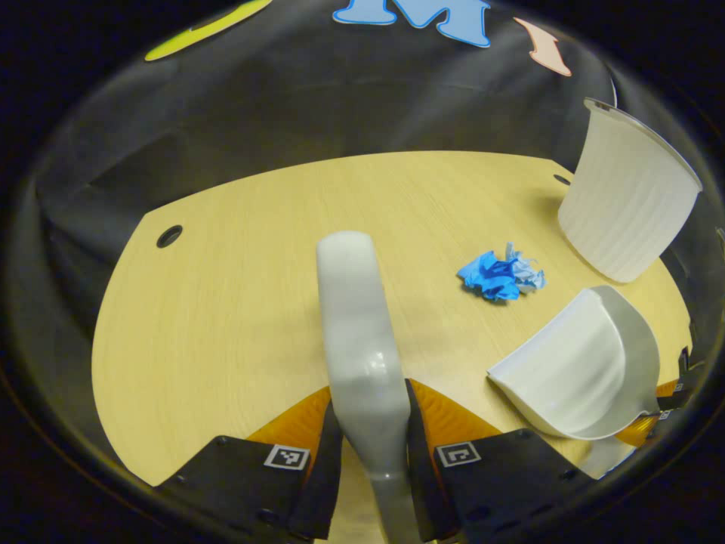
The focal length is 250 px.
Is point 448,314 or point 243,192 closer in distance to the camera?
point 448,314

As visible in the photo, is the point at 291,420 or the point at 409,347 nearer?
the point at 291,420

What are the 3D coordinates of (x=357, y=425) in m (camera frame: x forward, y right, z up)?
(0.097, -0.003, -0.088)

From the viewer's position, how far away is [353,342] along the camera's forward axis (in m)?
0.122

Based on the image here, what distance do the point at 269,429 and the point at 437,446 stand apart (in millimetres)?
76

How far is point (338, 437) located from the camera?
0.296 feet

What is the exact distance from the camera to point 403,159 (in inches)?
18.42

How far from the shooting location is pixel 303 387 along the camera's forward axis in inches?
7.02

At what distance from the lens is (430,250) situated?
278 millimetres

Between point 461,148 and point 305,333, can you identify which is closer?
point 305,333

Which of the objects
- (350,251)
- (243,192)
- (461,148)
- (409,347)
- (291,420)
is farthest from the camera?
(461,148)

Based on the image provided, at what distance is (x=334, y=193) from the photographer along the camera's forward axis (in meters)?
0.374

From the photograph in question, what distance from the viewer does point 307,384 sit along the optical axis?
0.180m

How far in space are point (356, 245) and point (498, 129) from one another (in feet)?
2.184

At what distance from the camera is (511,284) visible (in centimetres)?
20.5

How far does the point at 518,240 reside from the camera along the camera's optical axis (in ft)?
0.945

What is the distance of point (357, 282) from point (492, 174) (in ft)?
1.546

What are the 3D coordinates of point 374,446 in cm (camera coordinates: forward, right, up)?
(9.2, 0.5, -10.2)

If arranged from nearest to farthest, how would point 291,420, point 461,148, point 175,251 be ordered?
point 291,420, point 175,251, point 461,148

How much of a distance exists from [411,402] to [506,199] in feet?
1.354

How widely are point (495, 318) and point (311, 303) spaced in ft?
0.613

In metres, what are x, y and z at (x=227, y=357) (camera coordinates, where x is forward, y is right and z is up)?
(0.198, -0.135, -0.095)

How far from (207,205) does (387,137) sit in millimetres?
434
